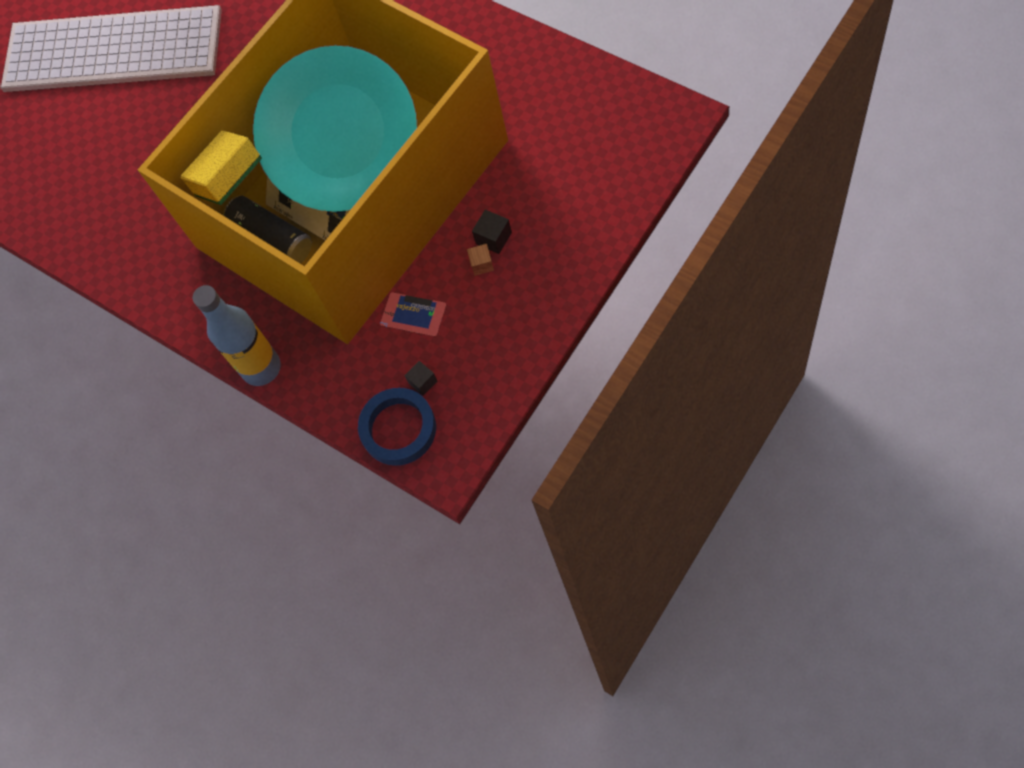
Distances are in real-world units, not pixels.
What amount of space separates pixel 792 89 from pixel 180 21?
142.5cm

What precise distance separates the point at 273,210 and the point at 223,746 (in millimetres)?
1130

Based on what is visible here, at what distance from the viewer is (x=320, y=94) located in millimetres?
1759

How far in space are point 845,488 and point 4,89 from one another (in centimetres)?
169.7

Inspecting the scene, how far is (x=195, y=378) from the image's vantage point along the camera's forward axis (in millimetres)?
2748

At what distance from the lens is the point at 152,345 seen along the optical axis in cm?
279.3

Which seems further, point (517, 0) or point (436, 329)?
point (517, 0)

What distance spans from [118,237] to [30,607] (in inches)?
41.25

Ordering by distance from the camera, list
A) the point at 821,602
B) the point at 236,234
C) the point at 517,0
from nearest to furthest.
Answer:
the point at 236,234 → the point at 821,602 → the point at 517,0

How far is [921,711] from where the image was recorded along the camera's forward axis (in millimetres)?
2300

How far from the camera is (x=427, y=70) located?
6.036 feet

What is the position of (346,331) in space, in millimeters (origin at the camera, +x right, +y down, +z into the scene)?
(-235, -74, 1770)

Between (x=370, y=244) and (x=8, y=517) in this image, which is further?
(x=8, y=517)

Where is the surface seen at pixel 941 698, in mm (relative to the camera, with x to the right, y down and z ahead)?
(792, 580, 2304)

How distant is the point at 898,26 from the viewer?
112.73 inches

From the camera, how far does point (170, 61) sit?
79.01 inches

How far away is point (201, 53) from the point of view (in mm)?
2005

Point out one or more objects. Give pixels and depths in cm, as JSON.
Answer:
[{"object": "bottle", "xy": [237, 338], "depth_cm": 165.5}]
